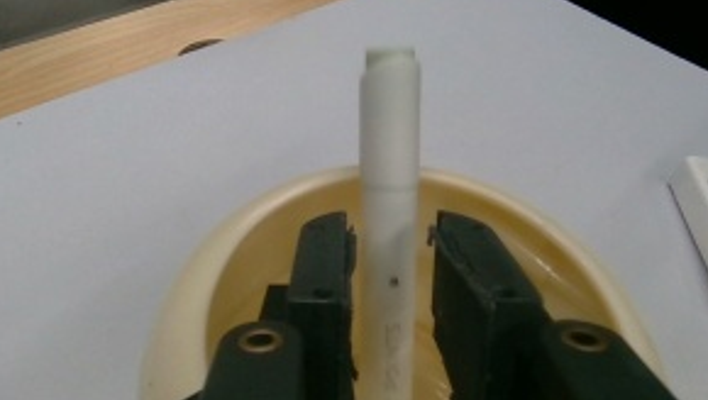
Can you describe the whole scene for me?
Two dark gripper fingers sit on either side of an upright white marker-like object, over a round cream-yellow container. The container rests on a pale, flat surface with a strip of wood at the upper left. Part of a white object shows at the right edge, and the top right corner is black.
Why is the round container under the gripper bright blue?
It isn't blue; the round container is a pale cream-yellow.
Could you estimate how far point (3, 384) is from the camera, in centimeters?
17.4 cm.
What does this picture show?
A dark two-fingered gripper is positioned around an upright white marker-like stick, with a cream-yellow round container beneath it.
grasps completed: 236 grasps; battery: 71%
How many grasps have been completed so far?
236 grasps have been completed.
